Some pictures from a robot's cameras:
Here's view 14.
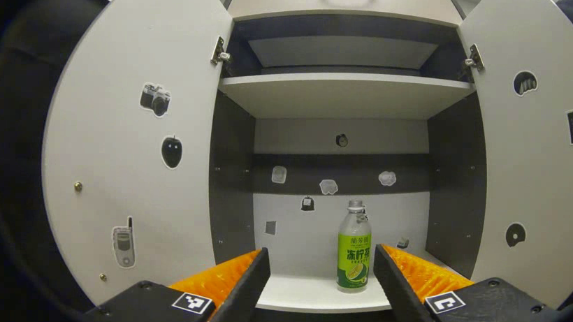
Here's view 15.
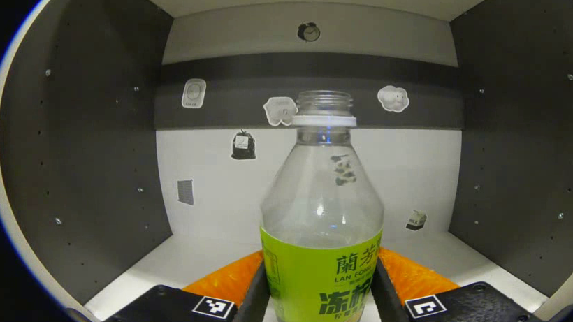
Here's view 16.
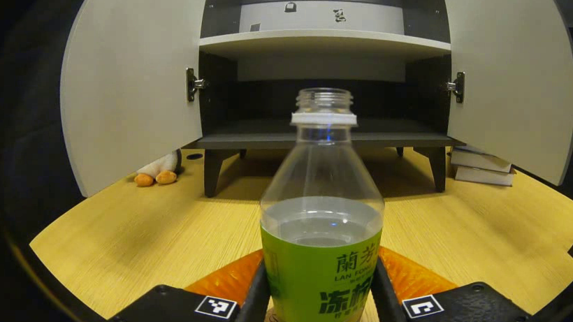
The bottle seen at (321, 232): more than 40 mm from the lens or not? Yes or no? yes
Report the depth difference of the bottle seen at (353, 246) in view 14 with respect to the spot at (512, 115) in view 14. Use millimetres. 159 mm
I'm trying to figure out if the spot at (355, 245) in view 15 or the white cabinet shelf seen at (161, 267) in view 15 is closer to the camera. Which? the spot at (355, 245) in view 15
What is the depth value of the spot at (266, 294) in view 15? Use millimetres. 110 mm
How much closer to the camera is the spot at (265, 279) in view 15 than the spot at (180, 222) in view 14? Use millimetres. 148 mm
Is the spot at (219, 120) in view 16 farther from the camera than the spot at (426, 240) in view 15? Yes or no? yes
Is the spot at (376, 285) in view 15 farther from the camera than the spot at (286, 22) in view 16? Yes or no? no
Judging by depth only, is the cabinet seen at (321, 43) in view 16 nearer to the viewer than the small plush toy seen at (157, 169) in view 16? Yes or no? yes
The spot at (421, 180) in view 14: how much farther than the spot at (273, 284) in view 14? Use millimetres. 114 mm
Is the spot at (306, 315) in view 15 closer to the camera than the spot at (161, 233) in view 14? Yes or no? yes
